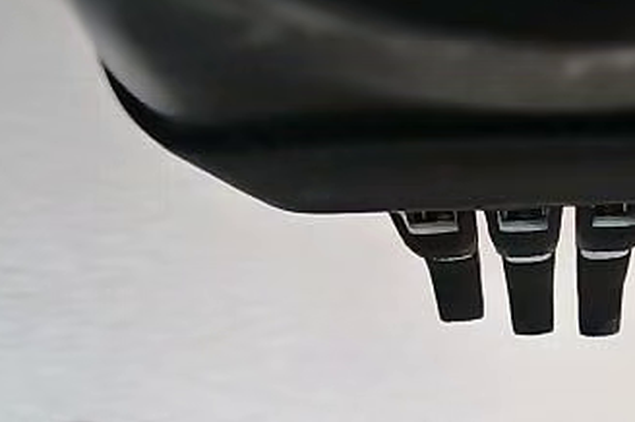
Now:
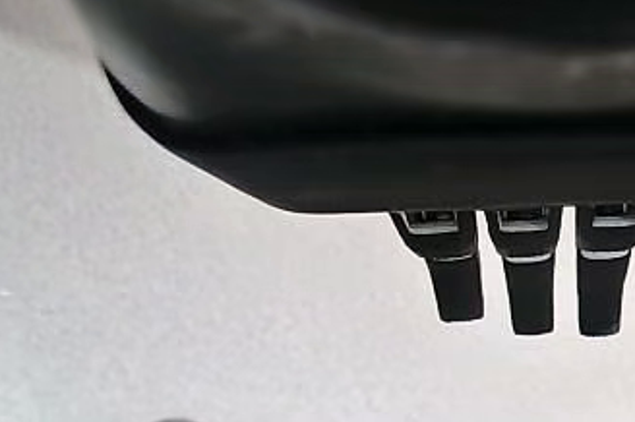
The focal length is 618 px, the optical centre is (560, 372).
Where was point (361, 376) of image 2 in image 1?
[341, 392]
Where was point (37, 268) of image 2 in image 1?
[6, 214]
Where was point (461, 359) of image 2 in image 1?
[453, 392]
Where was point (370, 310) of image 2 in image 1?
[365, 324]
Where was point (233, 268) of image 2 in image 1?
[224, 253]
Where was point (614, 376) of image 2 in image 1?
out of view
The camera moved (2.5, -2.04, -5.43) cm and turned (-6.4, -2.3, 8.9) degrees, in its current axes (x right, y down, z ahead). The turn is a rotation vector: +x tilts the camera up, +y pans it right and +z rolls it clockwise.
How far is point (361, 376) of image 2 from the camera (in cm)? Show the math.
Same point in image 1: (341, 392)
Lens distortion: small
Corrected for the turn = (341, 392) rotated by (6.4, 2.3, -8.9) degrees = (369, 355)
Disparity in y = 355 - 376 = -21 px
Pixels from centre = 355 - 372 = -17 px
Depth = (focal length * move down - pixels from centre * move ahead) / disparity = (618 * (-2.04) - (-17) * (-5.43)) / (-21) = (-1260.72 - 92.31) / (-21) = -1353.03 / (-21) = 64.4 cm
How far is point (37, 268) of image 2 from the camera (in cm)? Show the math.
Same point in image 1: (6, 214)
Lens distortion: small
Corrected for the turn = (6, 214) rotated by (6.4, 2.3, -8.9) degrees = (13, 232)
Disparity in y = 232 - 268 = -36 px
Pixels from centre = 232 - 372 = -140 px
Depth = (focal length * move down - pixels from centre * move ahead) / disparity = (618 * (-2.04) - (-140) * (-5.43)) / (-36) = (-1260.72 - 760.2) / (-36) = -2020.92 / (-36) = 56.1 cm
